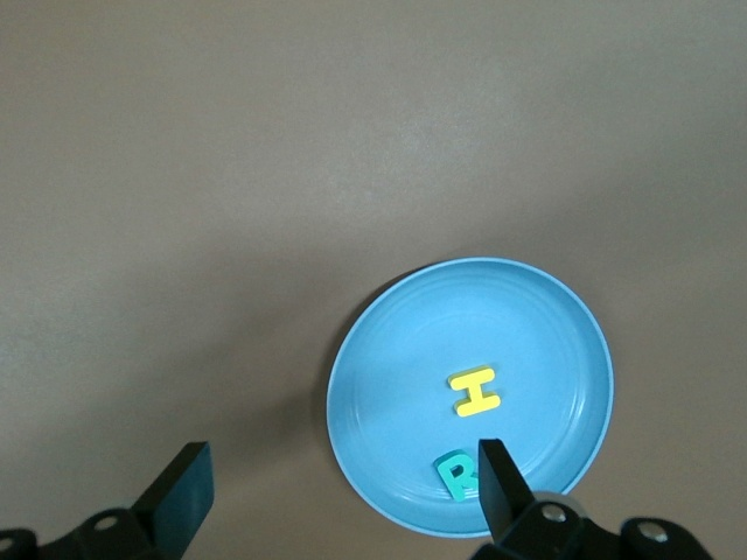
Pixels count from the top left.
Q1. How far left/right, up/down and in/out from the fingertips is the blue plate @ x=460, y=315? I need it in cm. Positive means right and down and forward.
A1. 7.1, -1.9, 15.1

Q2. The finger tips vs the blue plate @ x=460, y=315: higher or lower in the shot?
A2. lower

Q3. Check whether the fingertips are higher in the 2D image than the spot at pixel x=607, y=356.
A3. no

